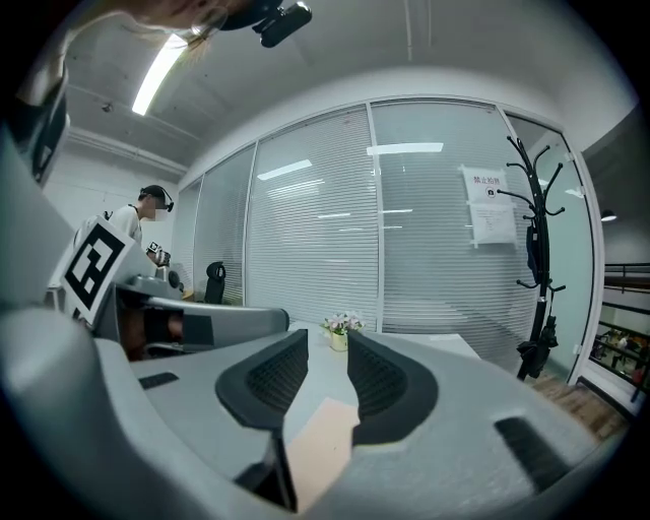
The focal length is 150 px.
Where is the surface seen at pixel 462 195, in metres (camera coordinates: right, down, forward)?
(0.764, -0.337, 0.655)

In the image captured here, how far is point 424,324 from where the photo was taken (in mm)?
722

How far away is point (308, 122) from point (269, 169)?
0.53 m

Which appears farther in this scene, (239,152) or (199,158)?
(199,158)

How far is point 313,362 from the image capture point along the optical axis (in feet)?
1.75

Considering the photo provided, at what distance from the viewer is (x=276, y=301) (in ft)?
3.49

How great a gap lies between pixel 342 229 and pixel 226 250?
1127 millimetres

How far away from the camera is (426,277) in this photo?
2.410 ft

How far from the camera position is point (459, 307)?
25.64 inches

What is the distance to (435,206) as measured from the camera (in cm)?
72.1

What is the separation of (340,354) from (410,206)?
0.83 m

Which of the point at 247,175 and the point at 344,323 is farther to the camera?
the point at 247,175

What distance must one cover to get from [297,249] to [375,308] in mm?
617

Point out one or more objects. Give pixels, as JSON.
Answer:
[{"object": "folder", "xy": [320, 447]}]

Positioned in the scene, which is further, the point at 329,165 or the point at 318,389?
the point at 329,165

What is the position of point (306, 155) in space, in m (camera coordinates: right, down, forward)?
(-0.151, -0.757, 1.037)

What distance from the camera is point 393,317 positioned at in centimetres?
78.8

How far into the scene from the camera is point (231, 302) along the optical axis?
1.26m
